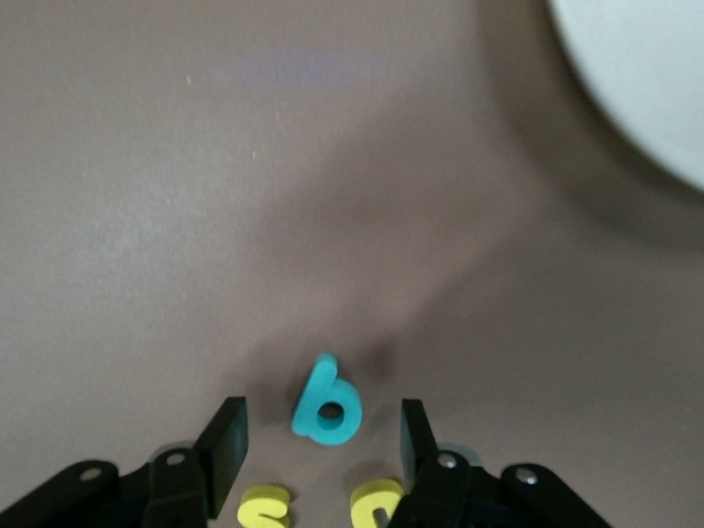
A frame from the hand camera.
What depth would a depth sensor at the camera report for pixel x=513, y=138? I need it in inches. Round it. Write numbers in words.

six inches

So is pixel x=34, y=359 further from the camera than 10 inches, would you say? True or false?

false

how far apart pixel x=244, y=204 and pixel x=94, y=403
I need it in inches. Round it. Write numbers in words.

four inches

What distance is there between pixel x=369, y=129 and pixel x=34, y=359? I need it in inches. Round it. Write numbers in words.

six inches

